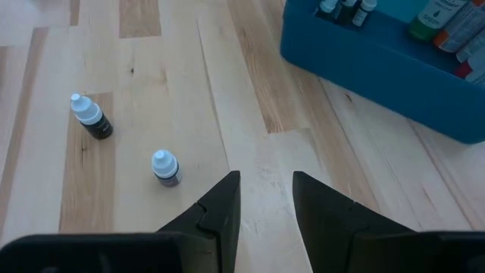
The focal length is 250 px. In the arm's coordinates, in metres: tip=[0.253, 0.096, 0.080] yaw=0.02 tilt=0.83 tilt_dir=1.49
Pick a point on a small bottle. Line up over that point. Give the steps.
Small bottle: pixel (165, 169)
Going straight down, the gripper lands at: (241, 217)
Offset right in the image ~ -0.059 m
Offset up in the image ~ 0.025 m
Image right, in the arm's axes = (cos(yaw), sin(yaw)) = (cos(0.02), sin(0.02)) = (1.000, 0.020)
Image up, in the arm's axes = (-sin(yaw), cos(yaw)) = (-0.020, 1.000)
Move = offset right * image right + offset up * image up = -0.059 * (1.000, 0.020) + 0.025 * (-0.020, 1.000) = (-0.059, 0.024) m
Target = tip + move = (0.253, 0.096) + (-0.059, 0.024) = (0.194, 0.120) m
Distance to move = sqrt((-0.059)**2 + 0.024**2) = 0.064 m
Already lined up (within 0.02 m)? 0.064 >= 0.02, so no
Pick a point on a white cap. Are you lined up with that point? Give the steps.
White cap: pixel (88, 112)
Going straight down, the gripper lands at: (241, 217)
Offset right in the image ~ -0.122 m
Offset up in the image ~ 0.066 m
Image right, in the arm's axes = (cos(yaw), sin(yaw)) = (cos(0.02), sin(0.02)) = (1.000, 0.020)
Image up, in the arm's axes = (-sin(yaw), cos(yaw)) = (-0.020, 1.000)
Move = offset right * image right + offset up * image up = -0.122 * (1.000, 0.020) + 0.066 * (-0.020, 1.000) = (-0.123, 0.064) m
Target = tip + move = (0.253, 0.096) + (-0.123, 0.064) = (0.130, 0.160) m
Distance to move = sqrt((-0.123)**2 + 0.064**2) = 0.139 m
Lined up (within 0.02 m)? 0.139 >= 0.02, so no
